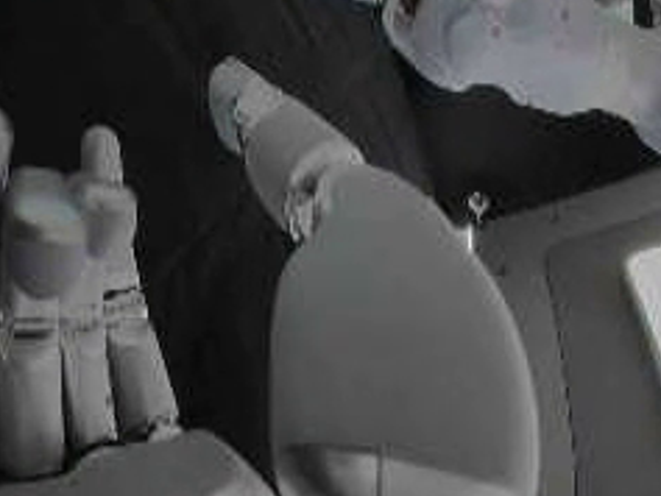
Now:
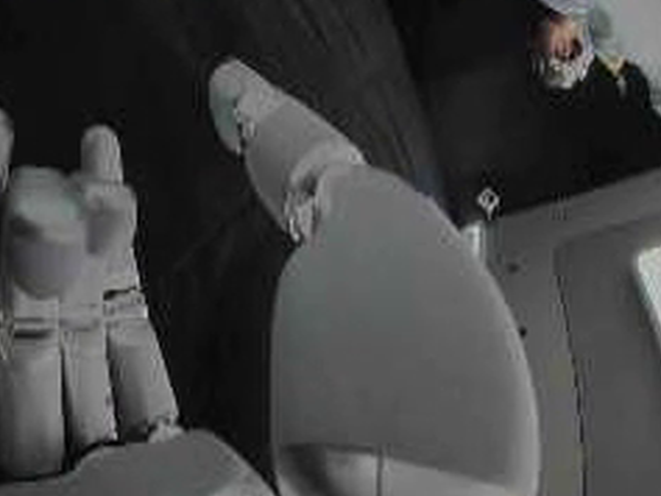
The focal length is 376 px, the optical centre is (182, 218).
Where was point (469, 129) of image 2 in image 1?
[461, 130]
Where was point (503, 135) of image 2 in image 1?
[494, 135]
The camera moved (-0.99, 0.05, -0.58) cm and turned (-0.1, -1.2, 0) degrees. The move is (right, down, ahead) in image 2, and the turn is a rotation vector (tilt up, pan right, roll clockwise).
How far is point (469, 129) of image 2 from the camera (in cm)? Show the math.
Same point in image 1: (461, 130)
Lens distortion: too large to triangulate
Depth ~ 267.3 cm
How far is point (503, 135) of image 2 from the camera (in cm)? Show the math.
Same point in image 1: (494, 135)
Lens distortion: too large to triangulate
Depth ~ 251.5 cm
